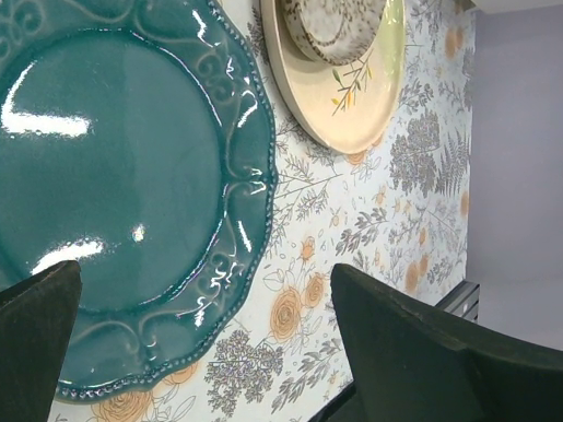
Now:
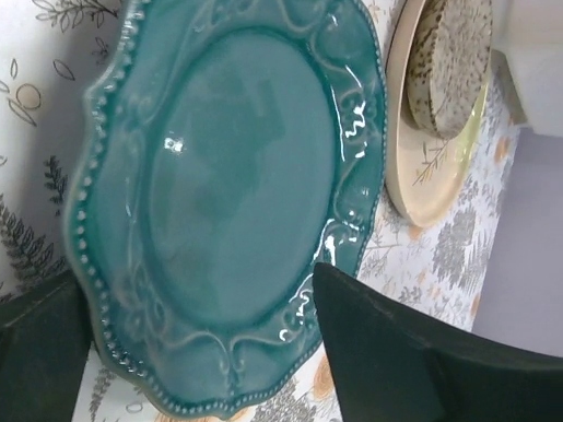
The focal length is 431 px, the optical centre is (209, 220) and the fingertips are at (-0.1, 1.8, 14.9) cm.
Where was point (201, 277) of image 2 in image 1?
[87, 276]
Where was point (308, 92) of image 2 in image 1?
[155, 72]
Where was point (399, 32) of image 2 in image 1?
out of view
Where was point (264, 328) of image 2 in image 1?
[176, 300]
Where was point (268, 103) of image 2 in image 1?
[108, 98]
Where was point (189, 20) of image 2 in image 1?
out of view
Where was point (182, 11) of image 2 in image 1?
out of view
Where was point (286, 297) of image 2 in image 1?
[196, 265]
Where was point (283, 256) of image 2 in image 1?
[181, 231]
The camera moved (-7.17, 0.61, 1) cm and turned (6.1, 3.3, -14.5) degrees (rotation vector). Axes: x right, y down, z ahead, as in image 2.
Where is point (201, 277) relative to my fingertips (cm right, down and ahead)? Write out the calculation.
Match in image 1: (87, 276)
Lens distortion: small
With the camera's turn undone = (87, 276) rotated by (-6.1, -3.3, 14.5) degrees = (41, 288)
Disparity in x = 41 - 201 = -160 px
Pixels from centre = 41 - 209 = -168 px
Depth = (focal length · move right - pixels from centre · move ahead) / disparity = (431 · (-7.17) - (-168) · 1) / (-160) = (-3090.27 - (-168)) / (-160) = -2922.27 / (-160) = 18.3 cm
Right of the camera = (x - centre x) · depth / focal length = (201 - 209) · 18.3 / 431 = -0.3 cm
Down from the camera = (y - centre y) · depth / focal length = (277 - 220) · 18.3 / 431 = 2.4 cm
From the fingertips = (right, down, depth) - fingertips = (-0.3, 2.4, 18.3) - (-0.1, 1.8, 14.9) = (-0.2, 0.6, 3.4) cm
Is that point where the fingertips would close? no
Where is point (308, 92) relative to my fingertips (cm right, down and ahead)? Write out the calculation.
Match in image 1: (155, 72)
Lens distortion: small
With the camera's turn undone = (155, 72) rotated by (-6.1, -3.3, 14.5) degrees = (164, 109)
Disparity in x = 164 - 308 = -144 px
Pixels from centre = 164 - 209 = -45 px
Depth = (focal length · move right - pixels from centre · move ahead) / disparity = (431 · (-7.17) - (-45) · 1) / (-144) = (-3090.27 - (-45)) / (-144) = -3045.27 / (-144) = 21.1 cm
Right of the camera = (x - centre x) · depth / focal length = (308 - 209) · 21.1 / 431 = 4.8 cm
Down from the camera = (y - centre y) · depth / focal length = (92 - 220) · 21.1 / 431 = -6.3 cm
From the fingertips = (right, down, depth) - fingertips = (4.8, -6.3, 21.1) - (-0.1, 1.8, 14.9) = (4.9, -8.1, 6.2) cm
Is that point where the fingertips would close? no
